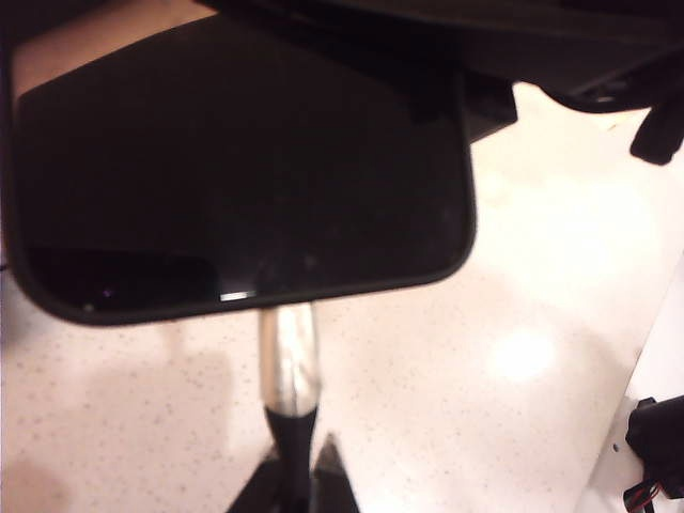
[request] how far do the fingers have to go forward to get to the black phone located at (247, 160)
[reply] 0.4 inches
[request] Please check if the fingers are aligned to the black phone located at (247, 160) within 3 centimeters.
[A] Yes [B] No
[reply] [B] No
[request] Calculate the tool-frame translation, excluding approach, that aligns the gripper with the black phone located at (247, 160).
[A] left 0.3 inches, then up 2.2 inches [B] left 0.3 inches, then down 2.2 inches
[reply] [A] left 0.3 inches, then up 2.2 inches
